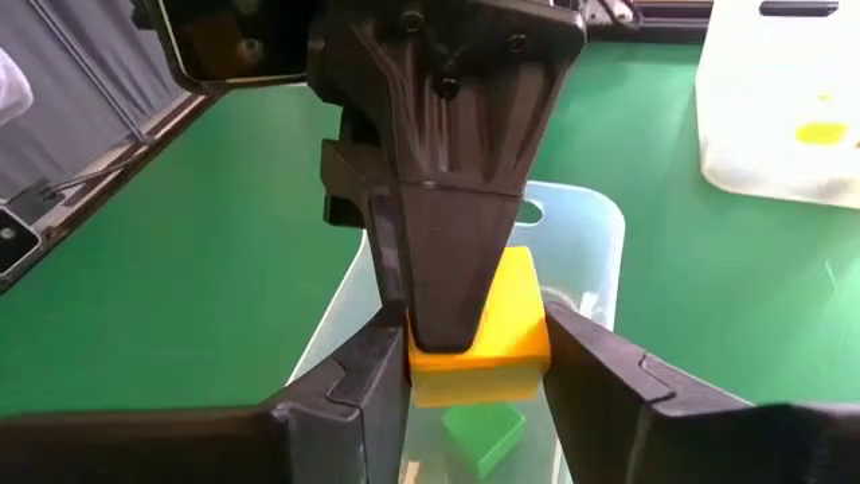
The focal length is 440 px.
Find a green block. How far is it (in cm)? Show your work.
Position in the image: (485, 430)
Endpoints: (458, 448), (515, 408)
Size in the image = sqrt((515 - 458)**2 + (448 - 408)**2) = 70 px
True size ~ 3.2 cm
Depth = focal length * true size / size in the image = 440 * 3.2 / 70 = 20.1 cm
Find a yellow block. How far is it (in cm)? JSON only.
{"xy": [504, 323], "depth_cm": 9.7}
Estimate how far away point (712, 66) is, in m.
0.366
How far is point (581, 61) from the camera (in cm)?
47.4
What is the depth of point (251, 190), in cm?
38.6
